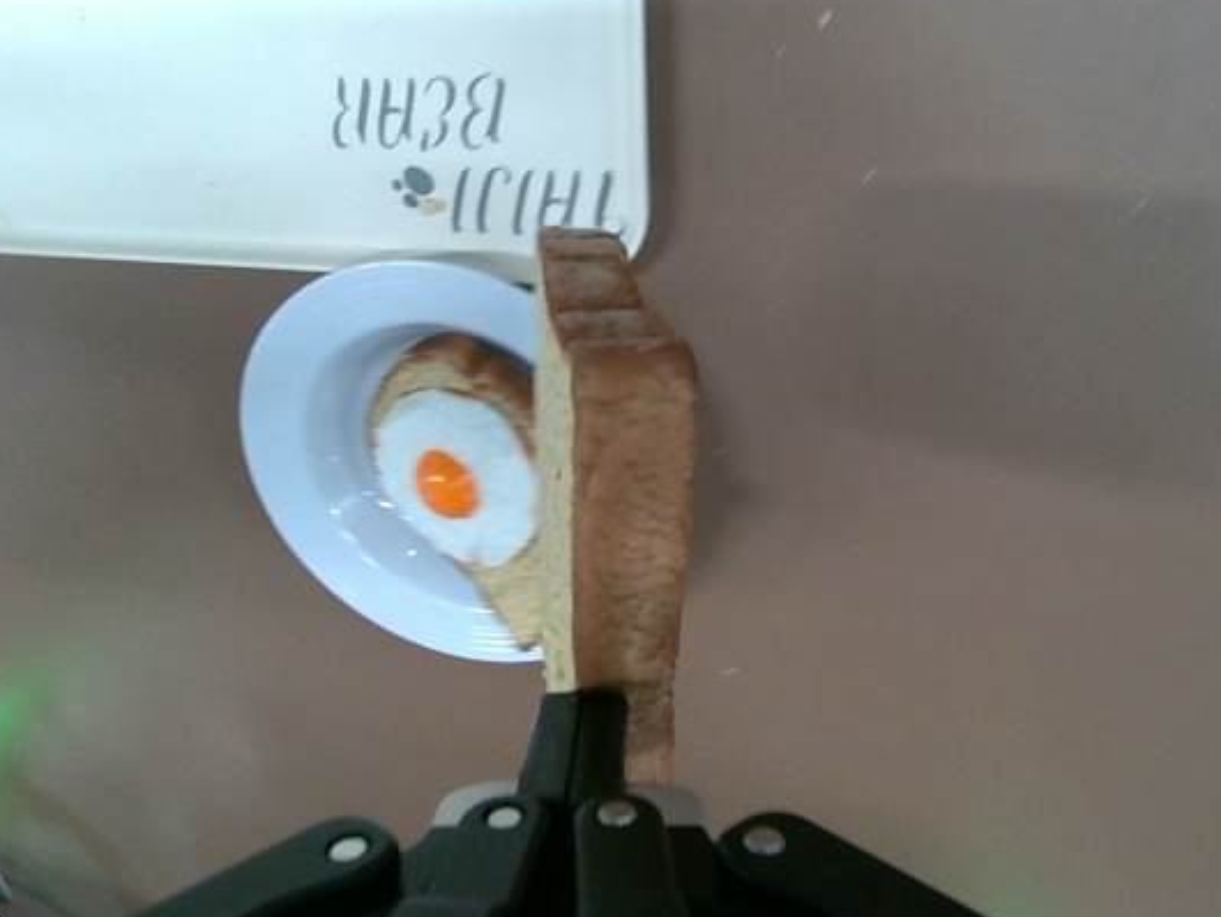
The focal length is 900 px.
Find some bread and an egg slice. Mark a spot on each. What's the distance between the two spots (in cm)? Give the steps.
Bread: at (616, 374), depth ≈ 13.1 cm
Egg slice: at (457, 468), depth ≈ 40.4 cm
Difference in the image plane ≈ 8.6 cm
Depth difference = 40.4 - 13.1 = 27.3 cm
Distance = √(difference in the image plane² + depth difference²) = √(8.6² + 27.3²) = 28.6 cm
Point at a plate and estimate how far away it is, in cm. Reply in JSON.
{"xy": [323, 353], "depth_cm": 41.4}
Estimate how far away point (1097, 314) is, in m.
0.349
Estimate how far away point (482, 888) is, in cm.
10.0
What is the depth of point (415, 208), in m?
0.398
